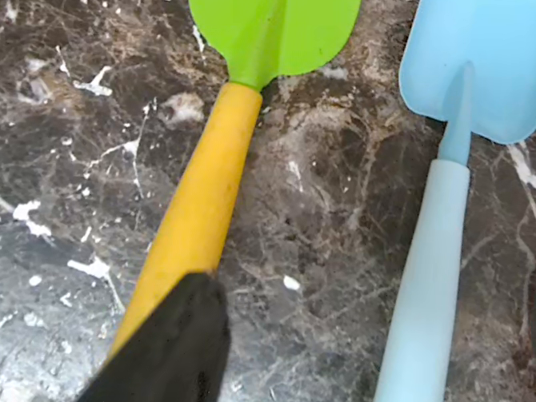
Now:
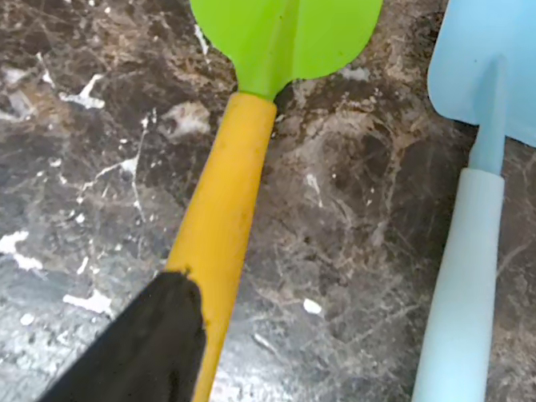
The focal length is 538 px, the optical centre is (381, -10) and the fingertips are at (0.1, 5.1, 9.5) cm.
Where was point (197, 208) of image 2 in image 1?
[188, 188]
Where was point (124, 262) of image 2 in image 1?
[122, 233]
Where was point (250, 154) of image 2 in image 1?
[238, 141]
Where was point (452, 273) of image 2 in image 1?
[419, 259]
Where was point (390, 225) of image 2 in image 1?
[364, 211]
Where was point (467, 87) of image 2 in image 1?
[437, 87]
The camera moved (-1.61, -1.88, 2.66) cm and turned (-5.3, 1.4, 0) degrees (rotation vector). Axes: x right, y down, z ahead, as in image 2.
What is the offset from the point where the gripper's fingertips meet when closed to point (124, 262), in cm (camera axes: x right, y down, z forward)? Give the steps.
In image 1: (122, 233)
Lens distortion: small
With the camera's turn undone = (122, 233) rotated by (5.3, -1.4, 0) degrees = (115, 178)
Disparity in y = 178 - 262 = -84 px
Pixels from centre = 178 - (-10) = 188 px
Depth = (focal length * move down - pixels from centre * move ahead) / disparity = (538 * (-1.88) - 188 * 2.66) / (-84) = (-1011.44 - 500.08) / (-84) = -1511.52 / (-84) = 18.0 cm
Right of the camera ~ -8.6 cm
Down from the camera ~ 8.5 cm
From the fingertips = (right, down, depth) - fingertips = (-8.6, 8.5, 18.0) - (0.1, 5.1, 9.5) = (-8.7, 3.4, 8.5) cm
Would the fingertips close on that exact spot? no
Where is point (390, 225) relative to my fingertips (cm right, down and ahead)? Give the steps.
In image 1: (364, 211)
Lens distortion: small
With the camera's turn undone = (364, 211) rotated by (5.3, -1.4, 0) degrees = (352, 155)
Disparity in y = 155 - 225 = -70 px
Pixels from centre = 155 - (-10) = 165 px
Depth = (focal length * move down - pixels from centre * move ahead) / disparity = (538 * (-1.88) - 165 * 2.66) / (-70) = (-1011.44 - 438.9) / (-70) = -1450.34 / (-70) = 20.7 cm
Right of the camera ~ 0.3 cm
Down from the camera ~ 8.4 cm
From the fingertips = (right, down, depth) - fingertips = (0.3, 8.4, 20.7) - (0.1, 5.1, 9.5) = (0.2, 3.3, 11.2) cm
Would the fingertips close on that exact spot? no
